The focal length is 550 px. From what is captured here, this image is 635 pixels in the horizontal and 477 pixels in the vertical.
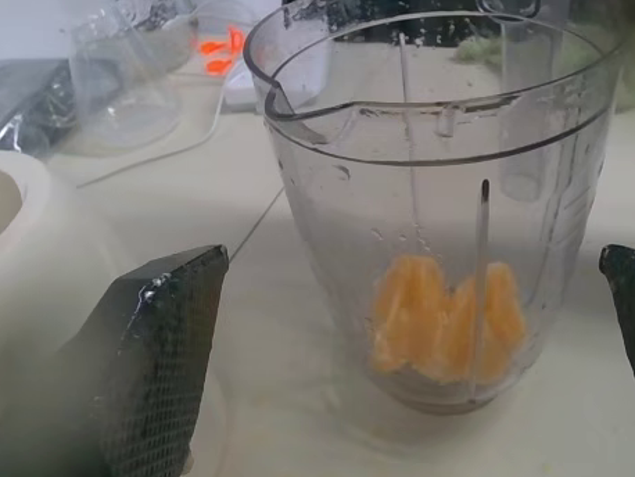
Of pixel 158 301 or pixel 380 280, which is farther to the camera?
pixel 380 280

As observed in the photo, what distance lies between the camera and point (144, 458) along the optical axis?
0.221 ft

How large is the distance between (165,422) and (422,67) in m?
0.203

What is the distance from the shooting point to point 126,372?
0.064 metres

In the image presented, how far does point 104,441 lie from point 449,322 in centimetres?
16.3

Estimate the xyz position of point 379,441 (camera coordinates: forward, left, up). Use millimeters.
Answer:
(251, -28, -93)

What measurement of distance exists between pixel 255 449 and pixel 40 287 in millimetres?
133

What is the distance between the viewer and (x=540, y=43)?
0.677 ft

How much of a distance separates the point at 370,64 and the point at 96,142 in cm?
36.3

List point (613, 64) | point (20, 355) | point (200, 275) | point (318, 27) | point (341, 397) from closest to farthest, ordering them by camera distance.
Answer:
point (200, 275)
point (613, 64)
point (20, 355)
point (318, 27)
point (341, 397)

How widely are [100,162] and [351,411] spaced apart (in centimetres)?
34.6

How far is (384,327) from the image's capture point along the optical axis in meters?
0.221

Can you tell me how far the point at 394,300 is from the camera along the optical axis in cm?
20.4

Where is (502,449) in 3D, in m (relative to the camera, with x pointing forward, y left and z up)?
(0.235, -0.081, -0.093)

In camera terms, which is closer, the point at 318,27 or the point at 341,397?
the point at 318,27

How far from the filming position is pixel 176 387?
7.6cm

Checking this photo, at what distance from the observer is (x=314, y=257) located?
0.208 meters

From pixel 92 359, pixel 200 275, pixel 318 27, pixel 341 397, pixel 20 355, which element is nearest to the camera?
pixel 92 359

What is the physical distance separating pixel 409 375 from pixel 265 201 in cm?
21.2

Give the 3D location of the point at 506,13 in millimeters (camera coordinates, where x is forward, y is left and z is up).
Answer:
(211, -76, 91)

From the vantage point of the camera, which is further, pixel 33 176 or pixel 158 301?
pixel 33 176

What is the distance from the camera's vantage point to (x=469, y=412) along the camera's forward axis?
0.252m

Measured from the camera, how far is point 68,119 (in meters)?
0.539
